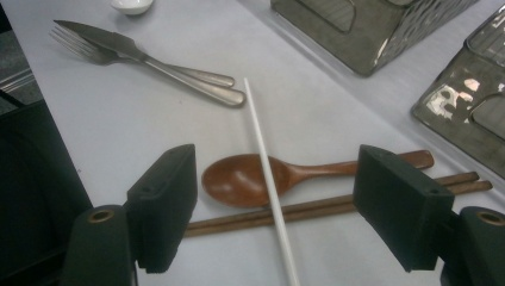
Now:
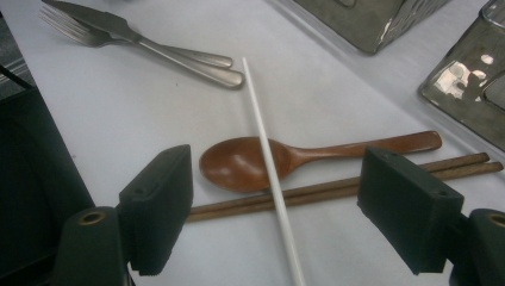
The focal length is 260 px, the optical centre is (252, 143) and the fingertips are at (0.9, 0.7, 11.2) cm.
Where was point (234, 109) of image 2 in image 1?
[235, 126]
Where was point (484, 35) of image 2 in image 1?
[469, 62]
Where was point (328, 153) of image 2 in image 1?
[325, 170]
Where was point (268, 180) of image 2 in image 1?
[268, 196]
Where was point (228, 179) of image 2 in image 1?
[229, 194]
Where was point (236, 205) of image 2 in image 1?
[236, 220]
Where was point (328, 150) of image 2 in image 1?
[325, 168]
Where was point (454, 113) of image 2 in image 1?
[445, 134]
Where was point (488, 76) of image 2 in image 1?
[475, 100]
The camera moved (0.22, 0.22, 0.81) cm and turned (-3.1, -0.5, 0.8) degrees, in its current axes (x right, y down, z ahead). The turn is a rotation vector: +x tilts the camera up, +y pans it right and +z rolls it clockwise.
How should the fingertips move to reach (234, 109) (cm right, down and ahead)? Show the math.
Same point in image 1: (235, 126)
Lens distortion: small
Without the rotation = (235, 126) rotated by (3.1, 0.5, -0.8) degrees = (237, 112)
Parallax in x = 237 - 234 = 3 px, too small to triangulate
Depth ~ 22.3 cm
Right of the camera = (x - centre x) * depth / focal length = (234 - 252) * 22.3 / 260 = -1.5 cm
Down from the camera = (y - centre y) * depth / focal length = (109 - 143) * 22.3 / 260 = -2.9 cm
Offset = (right, down, depth) - fingertips = (-1.5, -2.9, 22.3) - (0.9, 0.7, 11.2) = (-2.4, -3.6, 11.1) cm
Is that point where the fingertips would close? no
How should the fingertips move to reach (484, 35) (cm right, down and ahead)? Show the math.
Same point in image 1: (469, 62)
Lens distortion: small
Without the rotation = (469, 62) rotated by (3.1, 0.5, -0.8) degrees = (476, 42)
Parallax in x = 476 - 484 = -8 px, too small to triangulate
Depth ~ 16.0 cm
Right of the camera = (x - centre x) * depth / focal length = (484 - 252) * 16.0 / 260 = 14.3 cm
Down from the camera = (y - centre y) * depth / focal length = (35 - 143) * 16.0 / 260 = -6.6 cm
Offset = (right, down, depth) - fingertips = (14.3, -6.6, 16.0) - (0.9, 0.7, 11.2) = (13.4, -7.3, 4.8) cm
Is that point where the fingertips would close? no
